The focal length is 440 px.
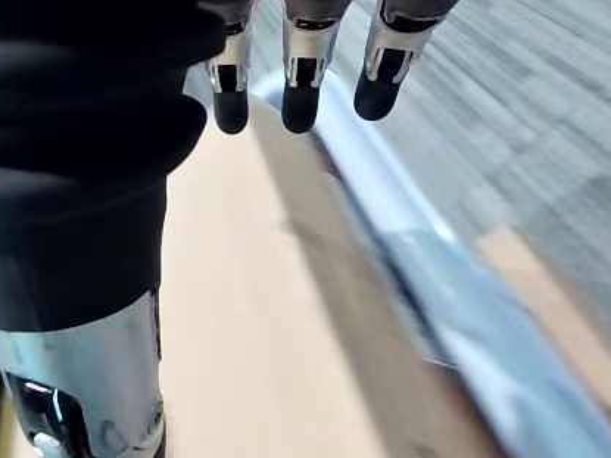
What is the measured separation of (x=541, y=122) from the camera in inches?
28.03

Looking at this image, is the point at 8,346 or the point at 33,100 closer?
the point at 33,100

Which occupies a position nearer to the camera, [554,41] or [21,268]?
[21,268]

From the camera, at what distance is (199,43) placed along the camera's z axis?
5.4cm

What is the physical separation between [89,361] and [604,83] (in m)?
0.78

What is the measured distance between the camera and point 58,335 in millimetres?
64

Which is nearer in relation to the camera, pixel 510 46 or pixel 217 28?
pixel 217 28

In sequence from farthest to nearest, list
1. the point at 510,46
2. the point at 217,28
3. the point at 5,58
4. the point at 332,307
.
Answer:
1. the point at 510,46
2. the point at 332,307
3. the point at 217,28
4. the point at 5,58

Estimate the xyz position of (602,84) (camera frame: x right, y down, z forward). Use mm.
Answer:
(400, -197, 679)

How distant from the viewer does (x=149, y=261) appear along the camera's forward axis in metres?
0.07

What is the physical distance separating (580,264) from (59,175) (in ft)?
2.23

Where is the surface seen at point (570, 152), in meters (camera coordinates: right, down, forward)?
(0.356, -0.104, 0.673)

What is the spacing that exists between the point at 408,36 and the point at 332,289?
101 millimetres

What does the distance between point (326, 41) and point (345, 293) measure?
0.10 meters

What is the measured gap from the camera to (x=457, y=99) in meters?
0.81

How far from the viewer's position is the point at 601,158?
647 mm

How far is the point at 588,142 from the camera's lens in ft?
2.18

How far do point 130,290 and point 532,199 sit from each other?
702 mm

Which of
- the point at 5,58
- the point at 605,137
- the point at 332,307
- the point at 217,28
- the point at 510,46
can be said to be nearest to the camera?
the point at 5,58

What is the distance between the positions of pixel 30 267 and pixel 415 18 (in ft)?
0.33

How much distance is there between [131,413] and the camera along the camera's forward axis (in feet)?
0.26

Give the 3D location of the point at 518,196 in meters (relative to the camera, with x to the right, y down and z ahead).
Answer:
(0.299, -0.046, 0.693)

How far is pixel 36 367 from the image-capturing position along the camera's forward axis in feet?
0.22
